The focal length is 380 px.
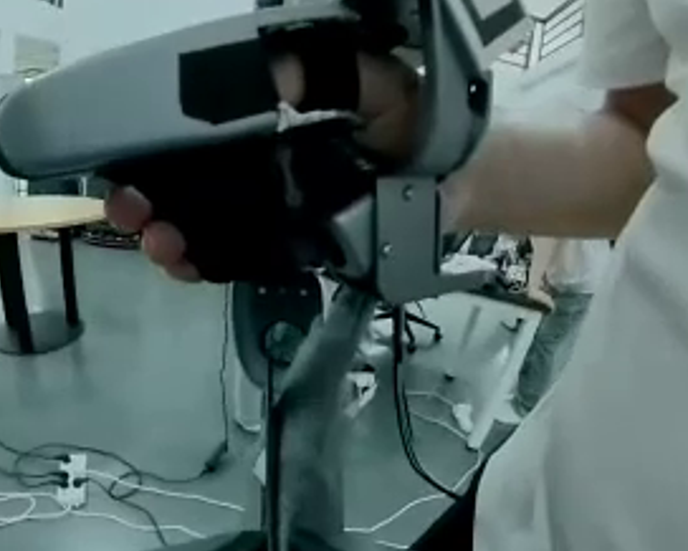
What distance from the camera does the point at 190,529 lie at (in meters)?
0.968

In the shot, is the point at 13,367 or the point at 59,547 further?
the point at 13,367

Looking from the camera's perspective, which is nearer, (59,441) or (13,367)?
(59,441)

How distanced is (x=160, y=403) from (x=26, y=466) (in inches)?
25.70

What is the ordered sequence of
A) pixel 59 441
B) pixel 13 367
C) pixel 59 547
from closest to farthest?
1. pixel 59 547
2. pixel 59 441
3. pixel 13 367

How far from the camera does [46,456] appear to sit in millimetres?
1050

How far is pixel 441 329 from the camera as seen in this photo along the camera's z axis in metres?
3.153

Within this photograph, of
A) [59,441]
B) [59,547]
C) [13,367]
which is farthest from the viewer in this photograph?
[13,367]

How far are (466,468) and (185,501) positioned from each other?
4.094ft

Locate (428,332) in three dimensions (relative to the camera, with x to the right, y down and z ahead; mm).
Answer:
(682, 440, 3044)

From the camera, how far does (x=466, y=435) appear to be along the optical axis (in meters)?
1.856

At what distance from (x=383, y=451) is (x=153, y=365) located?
4.132ft

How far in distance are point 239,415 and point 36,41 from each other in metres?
5.122

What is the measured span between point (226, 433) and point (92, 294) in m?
1.808

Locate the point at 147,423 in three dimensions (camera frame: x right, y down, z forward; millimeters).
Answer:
(-827, 616, 1389)

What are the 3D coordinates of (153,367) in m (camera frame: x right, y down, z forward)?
(-0.999, 0.466, 1.791)

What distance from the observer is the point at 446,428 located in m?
1.888

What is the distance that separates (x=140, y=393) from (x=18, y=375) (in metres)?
0.671

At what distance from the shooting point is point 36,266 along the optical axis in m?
2.779

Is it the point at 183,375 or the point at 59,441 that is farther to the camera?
the point at 183,375

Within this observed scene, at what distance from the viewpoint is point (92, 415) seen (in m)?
1.327

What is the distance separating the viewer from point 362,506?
4.073 feet

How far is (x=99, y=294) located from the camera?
2499mm
